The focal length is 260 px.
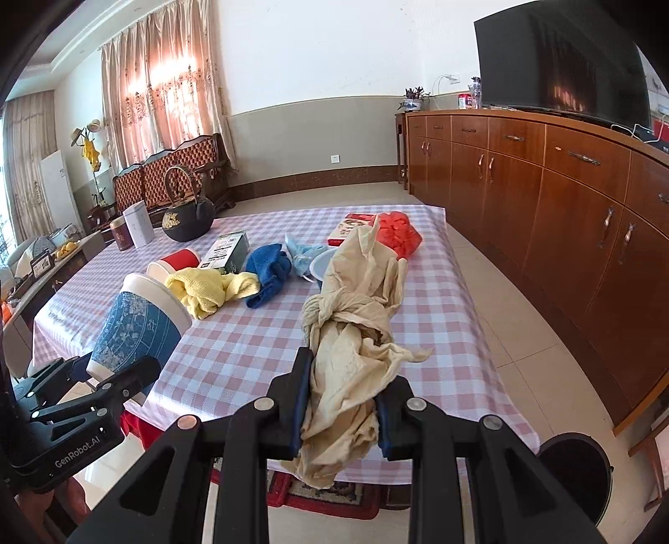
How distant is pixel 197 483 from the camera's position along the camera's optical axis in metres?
0.049

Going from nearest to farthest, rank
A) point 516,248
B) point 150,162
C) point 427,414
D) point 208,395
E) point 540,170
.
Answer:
point 427,414
point 208,395
point 540,170
point 516,248
point 150,162

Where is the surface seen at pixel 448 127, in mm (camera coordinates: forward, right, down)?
(1233, 676, -986)

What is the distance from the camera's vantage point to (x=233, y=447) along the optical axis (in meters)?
0.058

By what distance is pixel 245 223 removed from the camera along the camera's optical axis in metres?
0.589

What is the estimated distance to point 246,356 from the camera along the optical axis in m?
0.244

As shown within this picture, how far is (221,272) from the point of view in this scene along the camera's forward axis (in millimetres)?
338

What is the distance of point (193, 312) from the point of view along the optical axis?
288 millimetres

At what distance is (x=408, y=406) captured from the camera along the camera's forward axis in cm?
7.9

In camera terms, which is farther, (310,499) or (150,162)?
(150,162)

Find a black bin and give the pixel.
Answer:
[575,473]

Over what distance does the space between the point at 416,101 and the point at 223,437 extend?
2.699m

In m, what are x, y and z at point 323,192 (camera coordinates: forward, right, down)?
(2.461, -0.138, -0.972)

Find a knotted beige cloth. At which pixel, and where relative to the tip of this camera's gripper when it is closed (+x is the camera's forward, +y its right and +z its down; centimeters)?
(355, 335), offset (-2.4, 0.6, -1.7)

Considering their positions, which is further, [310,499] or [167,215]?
[167,215]

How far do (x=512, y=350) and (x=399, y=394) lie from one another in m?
0.871

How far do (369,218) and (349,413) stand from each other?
378mm

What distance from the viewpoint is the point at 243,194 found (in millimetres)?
2577

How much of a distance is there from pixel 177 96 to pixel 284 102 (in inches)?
49.40
